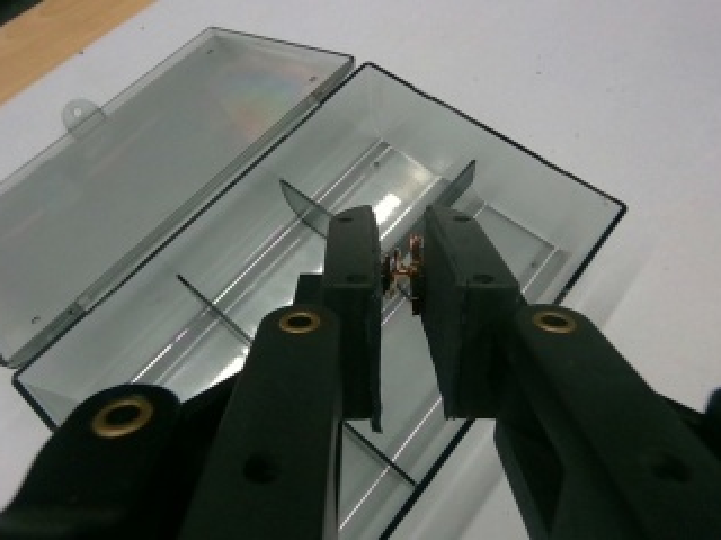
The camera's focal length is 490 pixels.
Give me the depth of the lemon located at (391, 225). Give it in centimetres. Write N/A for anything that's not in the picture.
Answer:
N/A
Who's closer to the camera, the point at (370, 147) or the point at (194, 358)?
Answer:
point at (194, 358)
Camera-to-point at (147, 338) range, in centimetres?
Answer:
21.0
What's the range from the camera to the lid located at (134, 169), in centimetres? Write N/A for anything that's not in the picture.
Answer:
25.1
